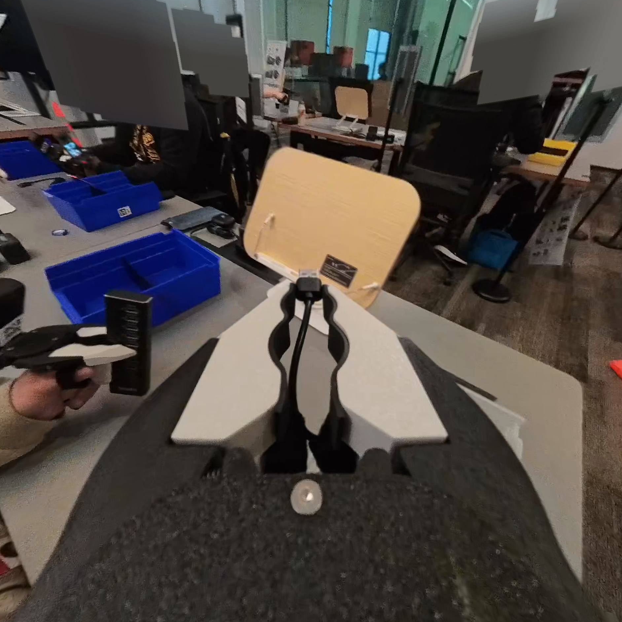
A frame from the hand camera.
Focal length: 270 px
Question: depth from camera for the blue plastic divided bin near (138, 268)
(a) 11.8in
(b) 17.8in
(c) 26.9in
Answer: c

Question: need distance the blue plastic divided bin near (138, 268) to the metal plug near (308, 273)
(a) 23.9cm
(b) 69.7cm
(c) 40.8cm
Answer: b

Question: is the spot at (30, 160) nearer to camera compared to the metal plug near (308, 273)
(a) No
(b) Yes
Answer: a

